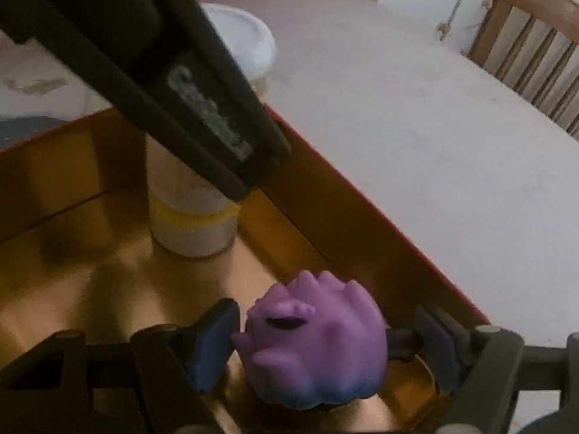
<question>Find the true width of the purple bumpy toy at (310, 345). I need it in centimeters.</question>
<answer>4.2 centimeters</answer>
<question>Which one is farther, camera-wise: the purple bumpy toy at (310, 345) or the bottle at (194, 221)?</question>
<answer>The bottle</answer>
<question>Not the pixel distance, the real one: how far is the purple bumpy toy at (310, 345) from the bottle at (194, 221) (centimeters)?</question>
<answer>9.1 centimeters</answer>
